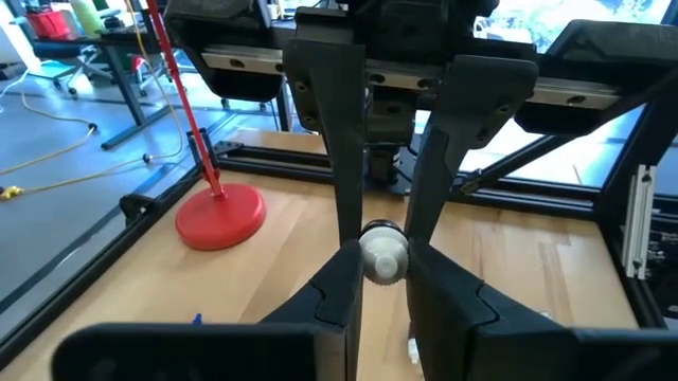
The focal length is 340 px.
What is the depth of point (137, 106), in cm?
300.1
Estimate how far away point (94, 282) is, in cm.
50.0
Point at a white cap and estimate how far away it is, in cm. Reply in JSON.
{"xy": [382, 239], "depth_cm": 10.5}
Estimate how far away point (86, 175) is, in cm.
244.6
